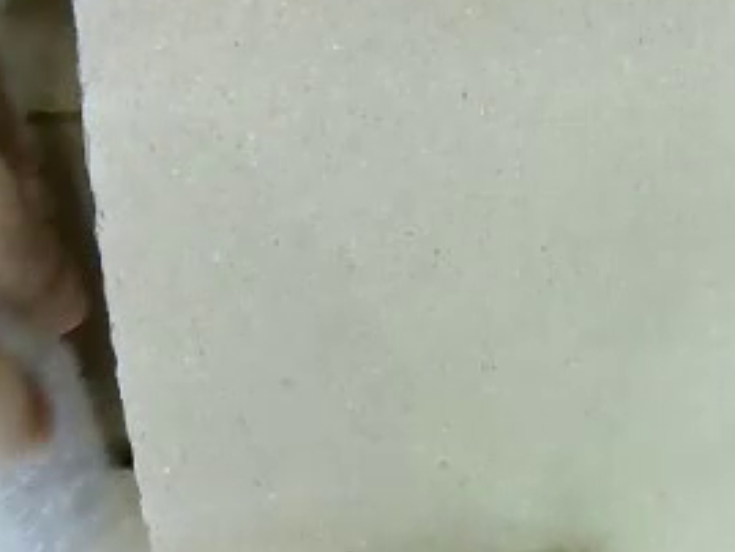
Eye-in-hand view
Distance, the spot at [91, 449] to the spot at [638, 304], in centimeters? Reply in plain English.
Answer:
The distance from the spot at [91, 449] to the spot at [638, 304] is 18.0 centimeters.
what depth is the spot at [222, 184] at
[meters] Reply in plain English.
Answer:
Measured from the camera, the spot at [222, 184] is 0.117 meters away.
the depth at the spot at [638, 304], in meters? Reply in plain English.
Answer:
The depth of the spot at [638, 304] is 0.117 meters.
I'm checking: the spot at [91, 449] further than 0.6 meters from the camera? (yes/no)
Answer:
No.
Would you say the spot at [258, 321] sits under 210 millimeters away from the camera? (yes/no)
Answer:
Yes.
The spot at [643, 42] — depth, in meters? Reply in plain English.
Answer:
The estimated depth of the spot at [643, 42] from the camera is 0.104 meters.
